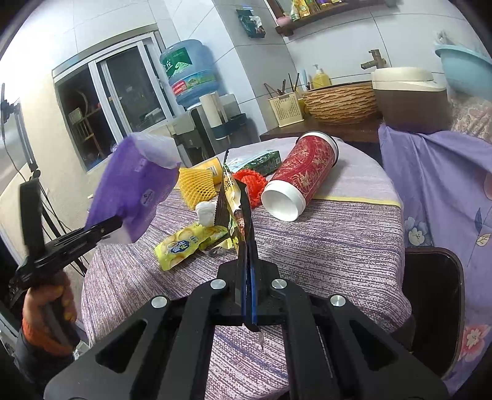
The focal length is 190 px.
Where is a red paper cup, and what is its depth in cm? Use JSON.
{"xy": [292, 186], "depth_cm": 25.0}
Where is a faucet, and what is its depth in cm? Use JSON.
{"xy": [378, 61], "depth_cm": 51.3}
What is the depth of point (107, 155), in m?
0.980
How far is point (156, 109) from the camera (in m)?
1.067
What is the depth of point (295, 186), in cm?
25.2
